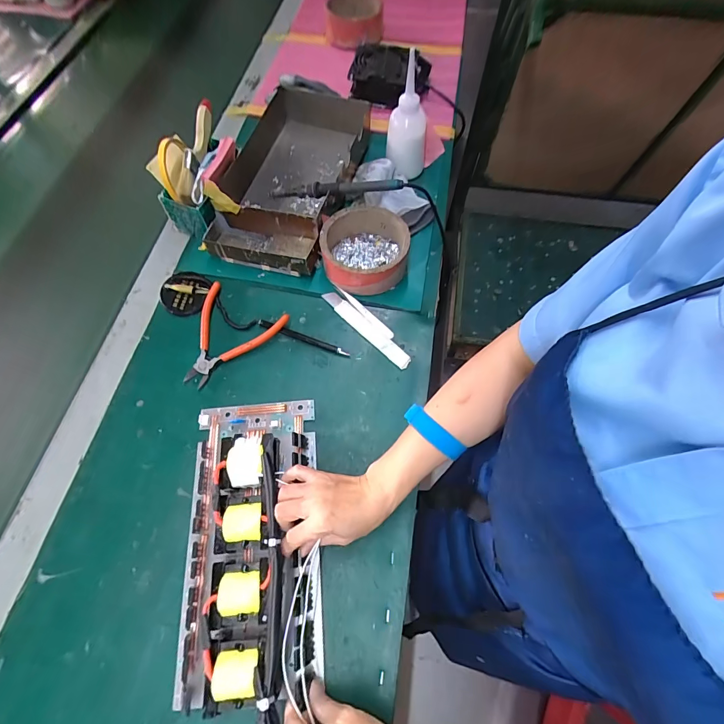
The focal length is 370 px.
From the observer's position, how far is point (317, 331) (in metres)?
0.51

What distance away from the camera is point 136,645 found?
0.37 m

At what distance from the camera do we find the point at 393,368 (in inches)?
19.21

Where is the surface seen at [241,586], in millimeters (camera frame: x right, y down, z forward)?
(-113, 210, 352)

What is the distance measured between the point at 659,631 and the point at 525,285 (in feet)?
3.78

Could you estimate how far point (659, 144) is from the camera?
935 millimetres

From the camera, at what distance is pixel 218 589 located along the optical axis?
0.35m

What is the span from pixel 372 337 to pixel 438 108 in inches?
21.13

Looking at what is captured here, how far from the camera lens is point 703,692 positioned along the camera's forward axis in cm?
14.4

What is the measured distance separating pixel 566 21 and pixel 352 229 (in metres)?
0.71

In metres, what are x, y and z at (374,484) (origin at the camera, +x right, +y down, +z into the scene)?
(0.013, 0.123, 0.376)

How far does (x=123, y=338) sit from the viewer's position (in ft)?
1.67

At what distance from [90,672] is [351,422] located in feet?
1.13

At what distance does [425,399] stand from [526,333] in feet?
0.60

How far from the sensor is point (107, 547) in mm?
401

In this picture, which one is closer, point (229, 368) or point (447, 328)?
point (229, 368)

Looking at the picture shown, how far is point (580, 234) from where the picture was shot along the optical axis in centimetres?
129.7

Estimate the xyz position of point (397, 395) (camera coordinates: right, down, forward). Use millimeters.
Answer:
(45, 43, 478)

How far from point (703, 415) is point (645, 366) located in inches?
1.63

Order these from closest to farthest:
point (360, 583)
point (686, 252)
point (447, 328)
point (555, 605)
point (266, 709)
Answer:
1. point (686, 252)
2. point (555, 605)
3. point (266, 709)
4. point (360, 583)
5. point (447, 328)

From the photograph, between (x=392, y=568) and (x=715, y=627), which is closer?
(x=715, y=627)

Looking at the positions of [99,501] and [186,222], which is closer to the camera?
[99,501]

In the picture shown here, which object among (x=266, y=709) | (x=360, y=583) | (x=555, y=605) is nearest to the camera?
(x=555, y=605)
